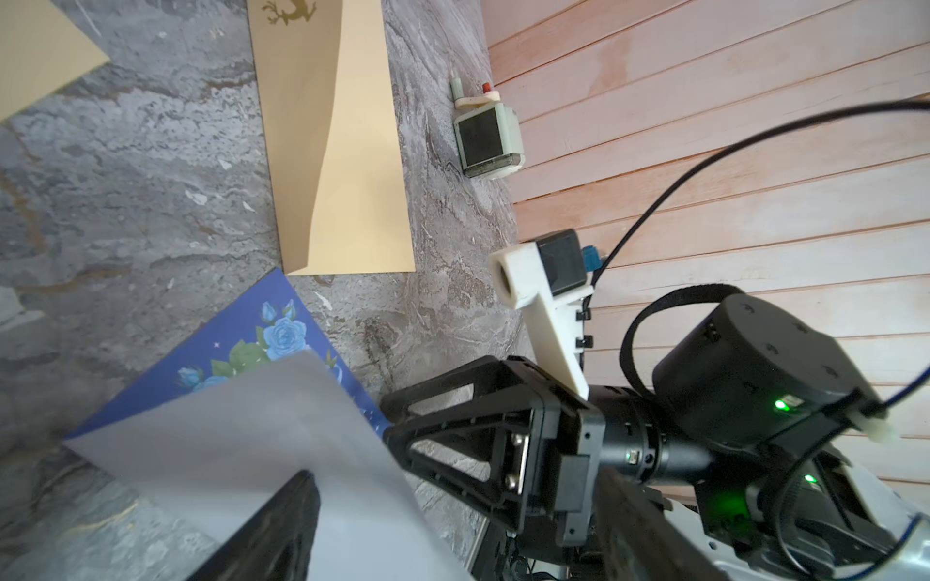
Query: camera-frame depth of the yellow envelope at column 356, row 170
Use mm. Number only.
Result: 202
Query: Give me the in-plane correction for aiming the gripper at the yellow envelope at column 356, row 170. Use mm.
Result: left 62, then up 62
